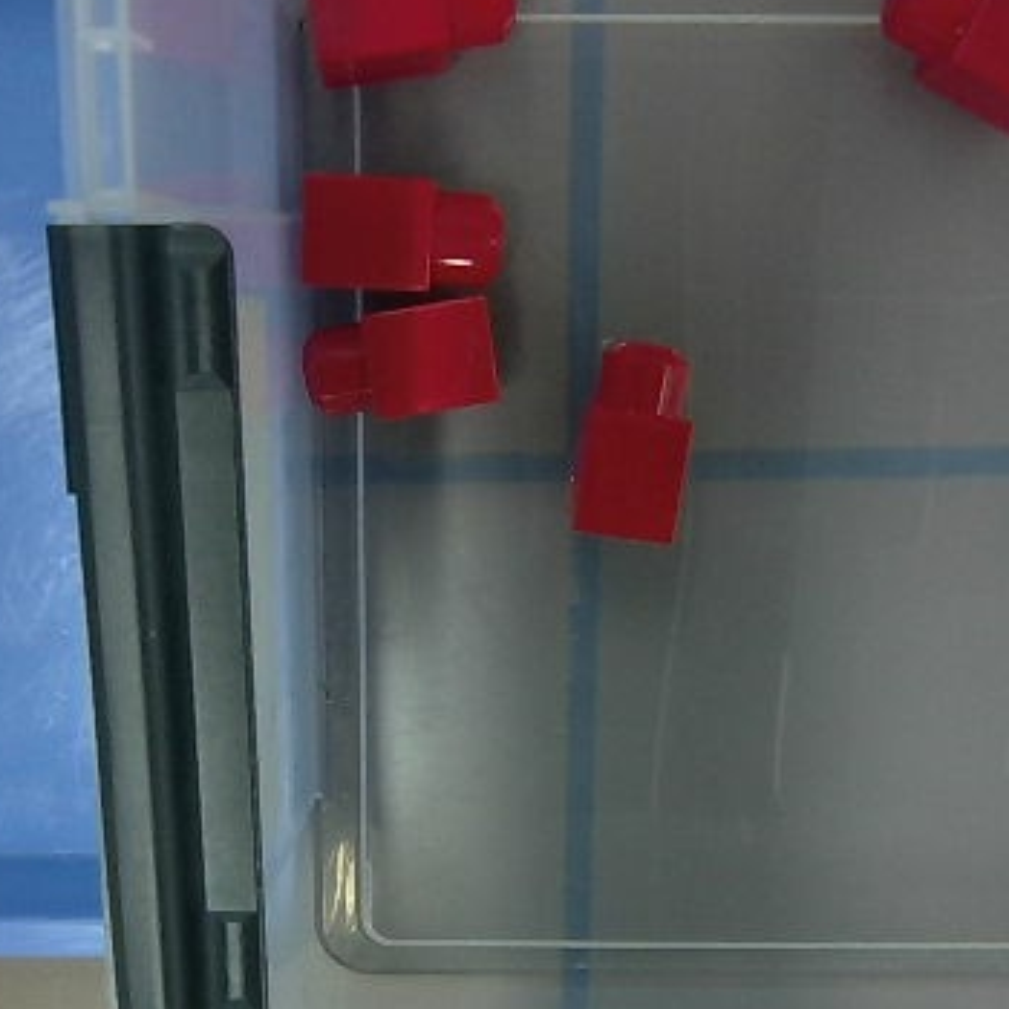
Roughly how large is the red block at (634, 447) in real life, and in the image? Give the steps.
Physical span ~ 5.8 cm
Endpoints: (621, 538), (650, 345)
Apparent span = sqrt((650 - 621)**2 + (538 - 345)**2) = 195 px
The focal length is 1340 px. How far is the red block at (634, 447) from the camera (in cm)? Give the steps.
Distance from the camera = focal length * physical span / apparent span = 1340 * 5.8 / 195 = 39.9 cm
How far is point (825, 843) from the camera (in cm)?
47.0
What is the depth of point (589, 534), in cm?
40.1
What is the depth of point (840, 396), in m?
0.428
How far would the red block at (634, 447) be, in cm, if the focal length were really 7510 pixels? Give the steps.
Distance from the camera = focal length * physical span / apparent span = 7510 * 5.8 / 195 = 223.4 cm
